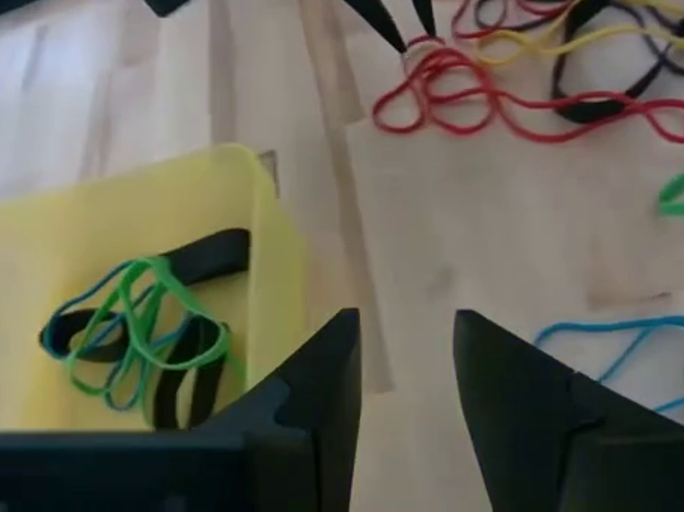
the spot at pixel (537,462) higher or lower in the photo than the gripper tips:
lower
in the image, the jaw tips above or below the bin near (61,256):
below
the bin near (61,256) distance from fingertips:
0.25 m
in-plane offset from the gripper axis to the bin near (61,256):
0.18 m left; 0.04 m down
